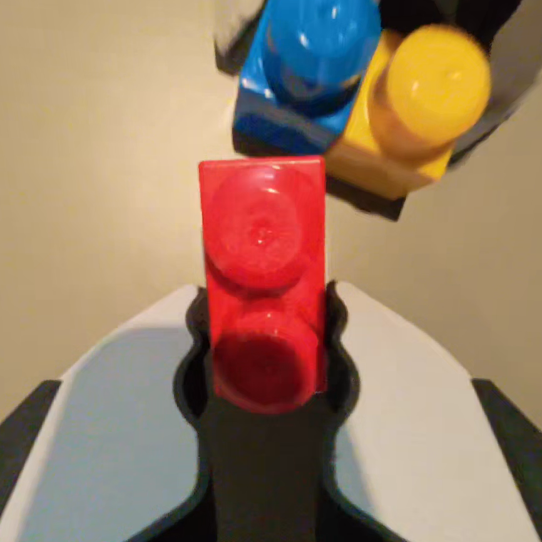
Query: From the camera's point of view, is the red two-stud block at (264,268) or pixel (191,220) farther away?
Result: pixel (191,220)
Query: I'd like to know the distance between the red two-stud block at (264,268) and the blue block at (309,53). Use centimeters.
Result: 5.2 cm
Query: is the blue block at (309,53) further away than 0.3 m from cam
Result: no
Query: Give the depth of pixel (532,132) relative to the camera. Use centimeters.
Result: 19.4 cm
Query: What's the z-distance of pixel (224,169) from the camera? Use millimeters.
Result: 125 mm
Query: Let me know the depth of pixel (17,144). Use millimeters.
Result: 171 mm
